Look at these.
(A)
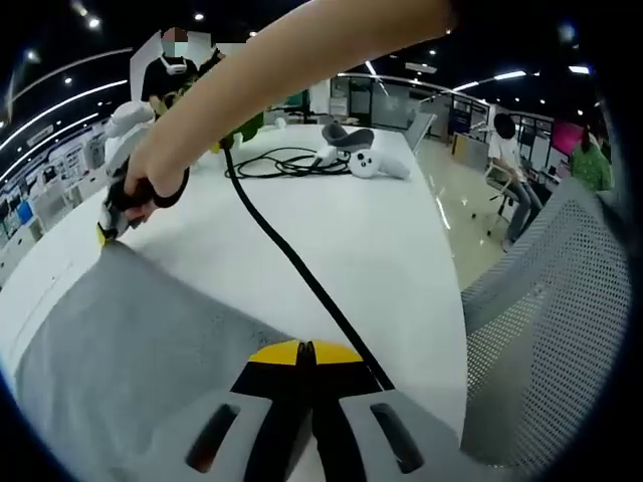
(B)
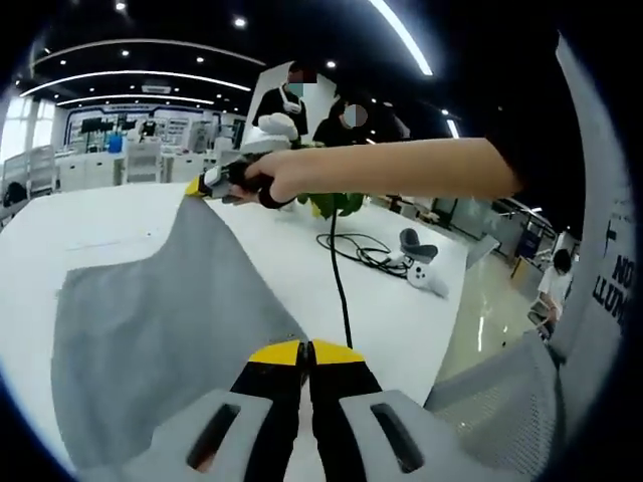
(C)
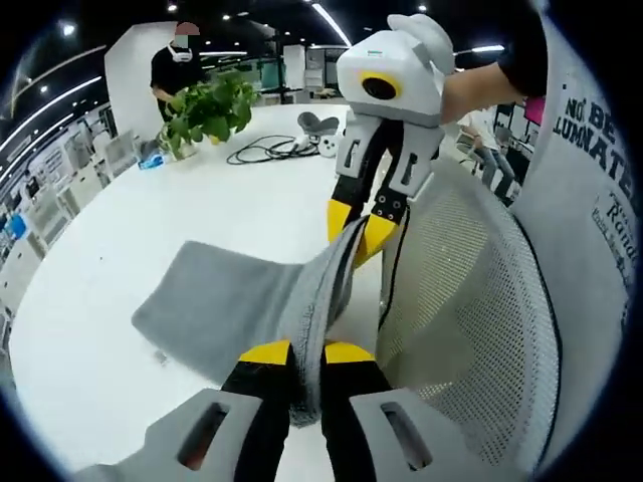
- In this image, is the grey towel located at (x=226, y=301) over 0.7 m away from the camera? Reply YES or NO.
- NO
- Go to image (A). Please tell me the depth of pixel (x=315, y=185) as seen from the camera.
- 0.395 m
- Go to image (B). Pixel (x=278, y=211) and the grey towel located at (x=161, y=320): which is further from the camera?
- pixel (x=278, y=211)
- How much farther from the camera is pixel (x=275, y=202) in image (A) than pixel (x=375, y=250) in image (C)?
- 0.173 m
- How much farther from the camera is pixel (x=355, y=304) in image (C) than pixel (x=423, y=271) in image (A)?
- 0.056 m
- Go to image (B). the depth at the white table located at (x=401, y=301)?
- 0.446 m
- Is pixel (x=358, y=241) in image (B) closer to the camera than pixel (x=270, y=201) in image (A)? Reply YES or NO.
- NO
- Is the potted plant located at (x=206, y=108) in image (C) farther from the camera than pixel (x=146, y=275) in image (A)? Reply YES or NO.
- YES
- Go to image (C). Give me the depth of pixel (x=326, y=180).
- 0.495 m
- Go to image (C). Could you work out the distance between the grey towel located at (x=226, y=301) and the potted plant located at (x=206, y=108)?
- 0.594 m
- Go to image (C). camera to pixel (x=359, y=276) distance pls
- 0.299 m
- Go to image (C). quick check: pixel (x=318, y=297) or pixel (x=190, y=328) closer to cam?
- pixel (x=318, y=297)
